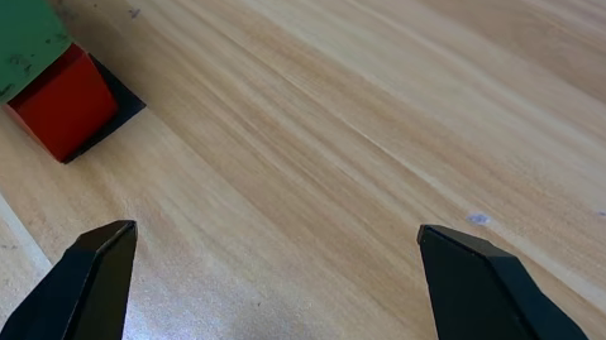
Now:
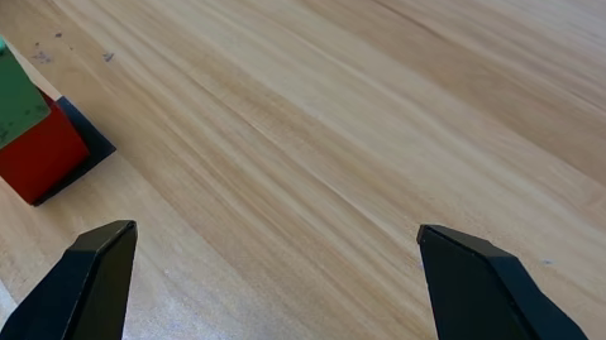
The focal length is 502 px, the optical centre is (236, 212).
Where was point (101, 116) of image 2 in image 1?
[129, 73]
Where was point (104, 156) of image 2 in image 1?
[134, 112]
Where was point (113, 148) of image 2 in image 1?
[142, 104]
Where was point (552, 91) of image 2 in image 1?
[604, 38]
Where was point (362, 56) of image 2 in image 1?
[400, 6]
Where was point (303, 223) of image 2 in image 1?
[342, 176]
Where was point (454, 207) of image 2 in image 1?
[502, 159]
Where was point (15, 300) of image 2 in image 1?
[48, 257]
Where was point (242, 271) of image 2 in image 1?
[281, 225]
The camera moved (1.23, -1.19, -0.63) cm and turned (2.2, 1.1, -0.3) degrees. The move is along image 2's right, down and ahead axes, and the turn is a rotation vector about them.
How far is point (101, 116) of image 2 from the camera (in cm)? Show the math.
Match in image 1: (129, 73)
Lens distortion: small
With the camera's turn undone = (129, 73) rotated by (-2.2, -1.1, 0.3) degrees = (121, 92)
Parallax in y = 92 − 116 = -24 px
Pixels from centre = 92 − 212 = -120 px
Depth = (focal length × move down − pixels from centre × move ahead) / parallax = (502 × (-1.19) − (-120) × (-0.63)) / (-24) = (-597.38 − 75.6) / (-24) = -672.98 / (-24) = 28.0 cm
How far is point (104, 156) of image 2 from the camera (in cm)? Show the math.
Match in image 1: (134, 112)
Lens distortion: small
With the camera's turn undone = (134, 112) rotated by (-2.2, -1.1, 0.3) degrees = (125, 131)
Parallax in y = 131 − 156 = -25 px
Pixels from centre = 131 − 212 = -81 px
Depth = (focal length × move down − pixels from centre × move ahead) / parallax = (502 × (-1.19) − (-81) × (-0.63)) / (-25) = (-597.38 − 51.03) / (-25) = -648.41 / (-25) = 25.9 cm
